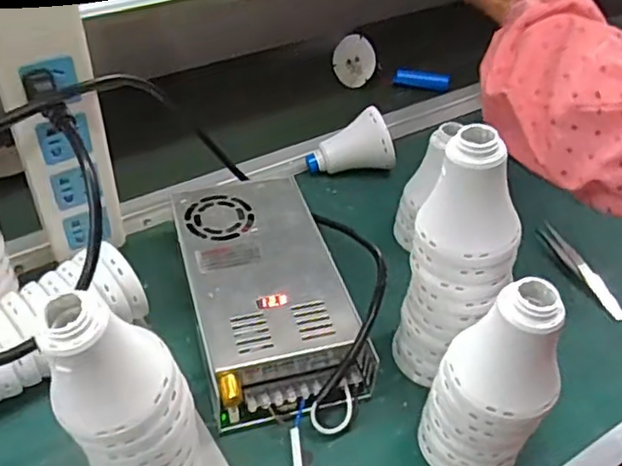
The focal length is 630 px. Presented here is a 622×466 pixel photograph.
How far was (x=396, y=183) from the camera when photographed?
2.095 feet

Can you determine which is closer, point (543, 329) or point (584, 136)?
point (543, 329)

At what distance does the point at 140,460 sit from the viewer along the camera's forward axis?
0.347 meters

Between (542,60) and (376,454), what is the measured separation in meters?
0.344

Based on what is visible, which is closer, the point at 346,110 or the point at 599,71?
the point at 599,71

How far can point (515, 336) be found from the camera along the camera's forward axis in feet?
1.129

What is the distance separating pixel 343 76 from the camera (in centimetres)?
80.1

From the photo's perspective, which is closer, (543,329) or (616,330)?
(543,329)

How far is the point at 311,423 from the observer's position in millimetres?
438

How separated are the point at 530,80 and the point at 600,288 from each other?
19.4cm

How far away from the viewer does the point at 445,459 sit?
421mm

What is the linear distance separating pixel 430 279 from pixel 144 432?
0.667 ft

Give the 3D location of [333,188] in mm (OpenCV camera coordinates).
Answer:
(23, -47, 659)

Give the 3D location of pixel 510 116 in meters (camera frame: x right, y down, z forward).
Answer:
(0.169, -0.100, 0.539)

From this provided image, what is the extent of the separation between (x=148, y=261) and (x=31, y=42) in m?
0.208

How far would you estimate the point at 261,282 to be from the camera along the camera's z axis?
0.477m

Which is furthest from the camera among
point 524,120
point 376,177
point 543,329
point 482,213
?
point 376,177

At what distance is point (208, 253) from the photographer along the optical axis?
49.7 centimetres

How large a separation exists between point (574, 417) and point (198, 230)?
0.321 m

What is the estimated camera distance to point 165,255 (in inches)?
21.26

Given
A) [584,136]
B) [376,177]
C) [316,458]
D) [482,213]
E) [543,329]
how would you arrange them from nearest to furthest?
[543,329]
[482,213]
[316,458]
[584,136]
[376,177]

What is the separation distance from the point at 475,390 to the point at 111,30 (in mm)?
588

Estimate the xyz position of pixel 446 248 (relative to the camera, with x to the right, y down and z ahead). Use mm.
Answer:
(85, 10, 397)
